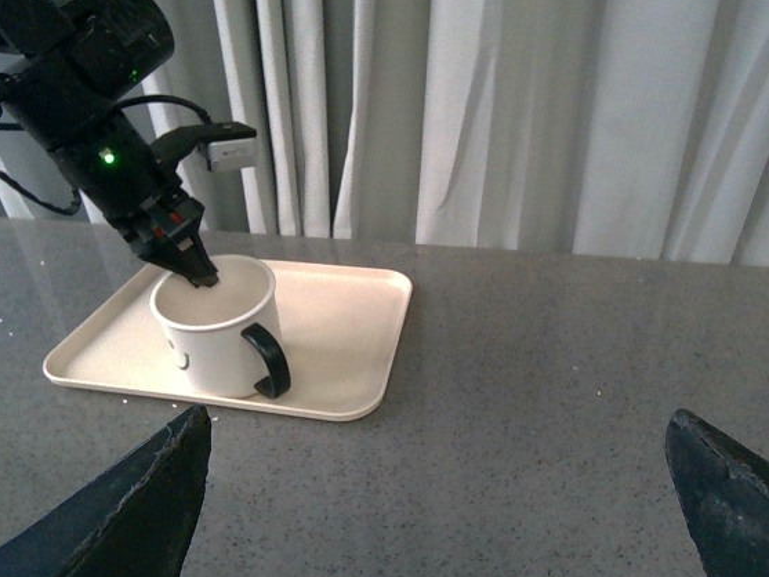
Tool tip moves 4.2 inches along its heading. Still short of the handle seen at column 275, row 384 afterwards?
Yep
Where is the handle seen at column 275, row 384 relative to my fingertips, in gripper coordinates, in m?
Left 0.102 metres; down 0.203 metres; forward 0.265 metres
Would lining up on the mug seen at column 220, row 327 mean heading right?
Nope
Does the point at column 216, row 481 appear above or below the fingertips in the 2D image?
Below
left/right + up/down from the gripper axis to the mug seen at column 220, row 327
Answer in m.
Left 0.135 metres; down 0.147 metres
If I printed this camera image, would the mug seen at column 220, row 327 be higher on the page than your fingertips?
Yep
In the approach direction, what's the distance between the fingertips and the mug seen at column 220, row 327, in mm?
260 millimetres
